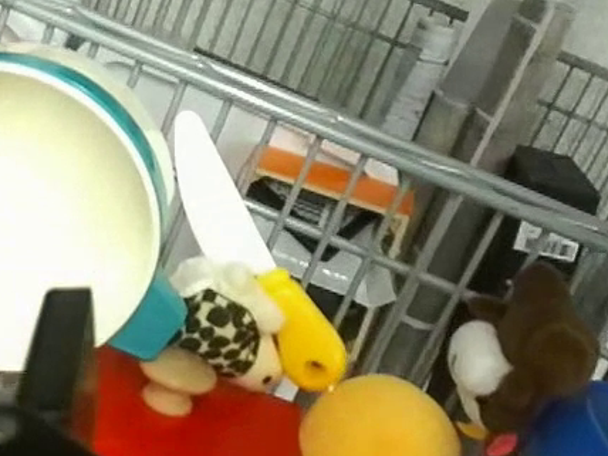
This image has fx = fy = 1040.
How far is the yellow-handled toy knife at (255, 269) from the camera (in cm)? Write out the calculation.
Real size ≈ 12.4 cm
Opposite edges: (172, 140), (330, 387)
Size in pixels = √((330 − 172)² + (387 − 140)²) = 293 px
Distance from the camera = focal length × real size ÷ size in pixels = 1040 × 12.4 ÷ 293 = 44.0 cm
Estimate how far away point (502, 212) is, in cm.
42.4
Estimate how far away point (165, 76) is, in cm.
44.5
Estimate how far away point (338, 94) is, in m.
1.06
